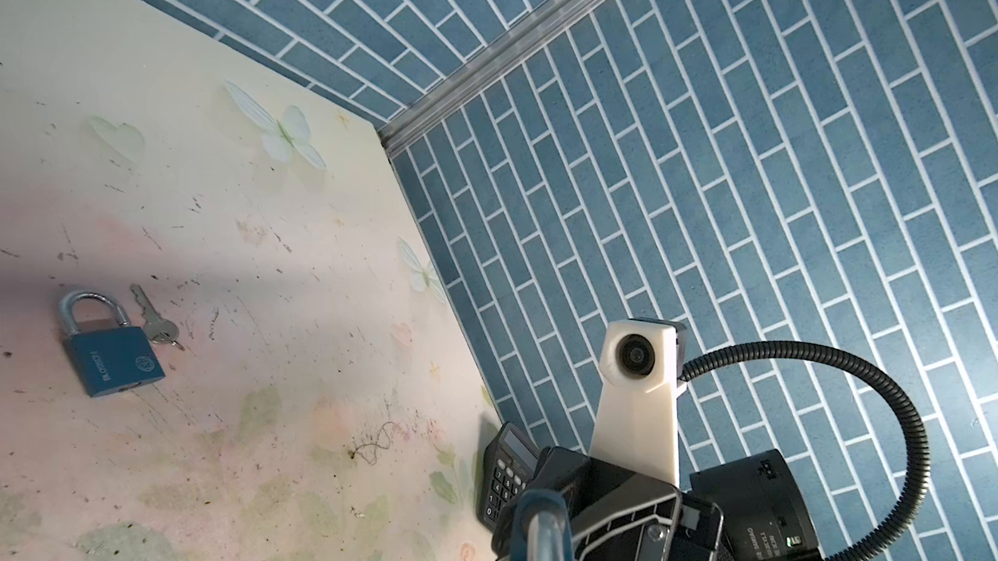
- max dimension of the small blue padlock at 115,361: 0.067 meters
